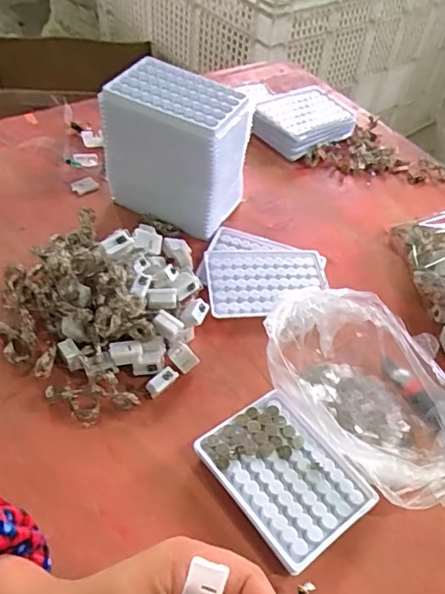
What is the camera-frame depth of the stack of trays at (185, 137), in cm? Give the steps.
Edge pixels: (178, 67), (178, 229)
Actual size across the line of sight ≈ 17.7 cm
Size in the image = 229 − 67 = 162 px
Focal length ≈ 510 px
Distance = focal length × actual size / size in the image = 510 × 17.7 / 162 = 55.7 cm
